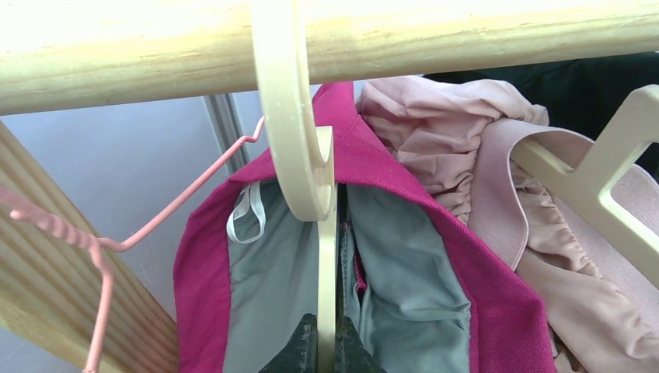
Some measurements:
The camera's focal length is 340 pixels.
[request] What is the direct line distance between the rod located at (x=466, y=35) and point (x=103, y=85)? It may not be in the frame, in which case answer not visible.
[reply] Just about 9.2 cm.
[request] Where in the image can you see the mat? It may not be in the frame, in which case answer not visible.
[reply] not visible
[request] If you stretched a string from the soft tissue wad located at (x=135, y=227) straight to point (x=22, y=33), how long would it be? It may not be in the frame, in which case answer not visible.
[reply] not visible
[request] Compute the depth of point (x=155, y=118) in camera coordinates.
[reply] Around 39.0 cm.
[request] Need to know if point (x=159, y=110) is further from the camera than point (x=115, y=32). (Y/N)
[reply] Y
